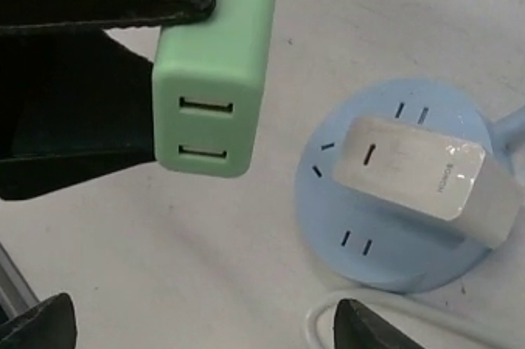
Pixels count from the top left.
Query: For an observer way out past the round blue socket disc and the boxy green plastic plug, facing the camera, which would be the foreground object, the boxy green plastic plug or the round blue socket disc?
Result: the round blue socket disc
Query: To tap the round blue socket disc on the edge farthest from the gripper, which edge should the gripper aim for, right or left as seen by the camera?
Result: right
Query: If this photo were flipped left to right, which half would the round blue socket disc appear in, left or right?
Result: left
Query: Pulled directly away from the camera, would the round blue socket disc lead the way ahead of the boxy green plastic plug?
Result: yes
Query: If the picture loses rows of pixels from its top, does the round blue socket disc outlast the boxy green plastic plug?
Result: yes
